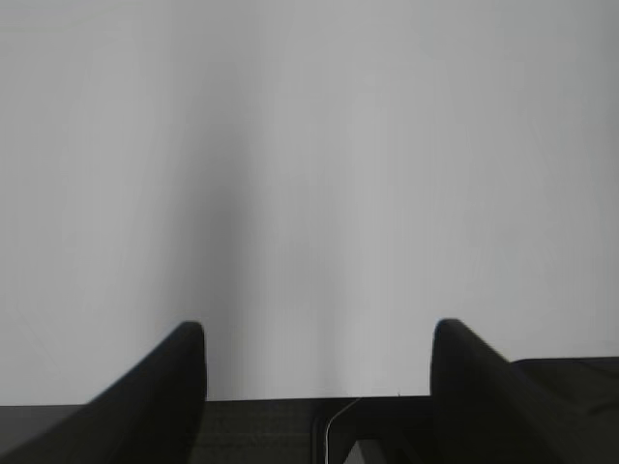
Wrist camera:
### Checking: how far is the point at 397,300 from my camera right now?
Approx. 36.5 cm

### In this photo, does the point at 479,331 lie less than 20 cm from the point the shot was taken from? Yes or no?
No

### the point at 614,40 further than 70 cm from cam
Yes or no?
No

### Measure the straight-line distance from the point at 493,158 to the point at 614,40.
Approx. 14.9 cm

